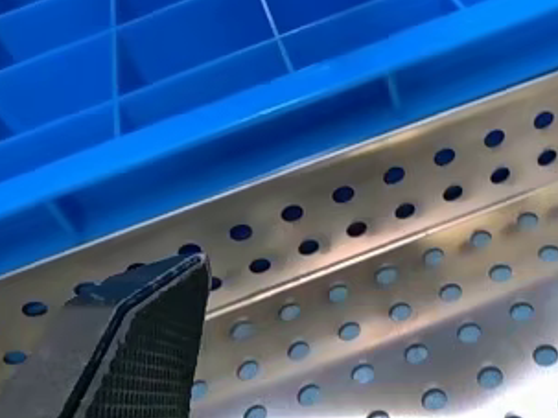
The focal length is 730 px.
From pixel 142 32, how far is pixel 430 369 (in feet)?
0.596

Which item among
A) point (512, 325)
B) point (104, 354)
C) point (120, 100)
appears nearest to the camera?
point (104, 354)

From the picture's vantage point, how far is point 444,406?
0.584 feet

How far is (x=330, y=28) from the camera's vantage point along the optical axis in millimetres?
250

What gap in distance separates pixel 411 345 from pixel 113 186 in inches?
3.56

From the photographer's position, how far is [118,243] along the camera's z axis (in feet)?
0.661

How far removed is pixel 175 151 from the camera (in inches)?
7.63

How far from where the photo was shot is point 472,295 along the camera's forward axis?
19.8 cm

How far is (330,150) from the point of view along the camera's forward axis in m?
0.205

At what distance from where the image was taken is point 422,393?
0.183m

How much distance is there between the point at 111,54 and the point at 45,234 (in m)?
0.112

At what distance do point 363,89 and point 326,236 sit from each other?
0.045 metres

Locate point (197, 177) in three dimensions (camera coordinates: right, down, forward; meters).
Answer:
(-0.022, -0.009, 0.205)

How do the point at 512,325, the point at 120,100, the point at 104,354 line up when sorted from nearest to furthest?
the point at 104,354 → the point at 512,325 → the point at 120,100

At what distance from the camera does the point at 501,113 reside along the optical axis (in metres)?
0.194

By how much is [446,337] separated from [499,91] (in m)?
0.068

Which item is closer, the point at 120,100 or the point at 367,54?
the point at 367,54

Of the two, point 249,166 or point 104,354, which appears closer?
point 104,354

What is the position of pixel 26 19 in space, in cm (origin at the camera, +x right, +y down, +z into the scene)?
(-11.0, -8.4, 33.6)

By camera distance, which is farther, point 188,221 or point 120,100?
point 120,100

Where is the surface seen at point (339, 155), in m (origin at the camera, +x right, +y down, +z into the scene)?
(0.016, -0.014, 0.195)

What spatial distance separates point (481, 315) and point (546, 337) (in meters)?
0.019

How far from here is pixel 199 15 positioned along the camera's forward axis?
29.5cm
